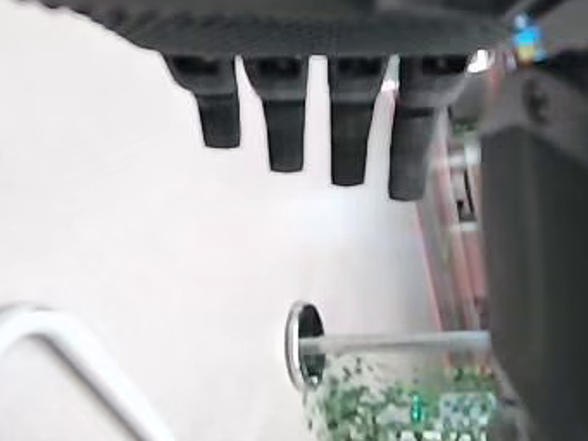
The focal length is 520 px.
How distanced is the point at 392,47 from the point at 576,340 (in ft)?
0.149

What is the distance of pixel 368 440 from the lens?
1697 mm

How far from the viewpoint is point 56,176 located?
84.1 centimetres

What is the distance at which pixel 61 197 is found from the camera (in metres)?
0.844

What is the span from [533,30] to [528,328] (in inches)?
1.48

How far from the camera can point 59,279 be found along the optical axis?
82.3 centimetres

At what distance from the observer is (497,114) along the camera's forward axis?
0.063m

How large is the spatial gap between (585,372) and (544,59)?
3.9cm

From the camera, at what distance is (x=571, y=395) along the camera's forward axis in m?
0.068

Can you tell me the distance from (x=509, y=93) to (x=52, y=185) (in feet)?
2.852

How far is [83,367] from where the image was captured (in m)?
0.839

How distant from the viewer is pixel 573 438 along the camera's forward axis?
0.231 ft

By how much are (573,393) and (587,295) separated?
1.6 cm

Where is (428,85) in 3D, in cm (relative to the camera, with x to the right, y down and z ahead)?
(3.0, -3.0, 11.4)

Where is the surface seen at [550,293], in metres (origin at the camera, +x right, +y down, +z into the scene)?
(0.032, 0.009, 0.064)

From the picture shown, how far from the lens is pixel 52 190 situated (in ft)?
2.725

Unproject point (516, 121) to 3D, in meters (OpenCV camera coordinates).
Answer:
(0.026, -0.012, 0.061)
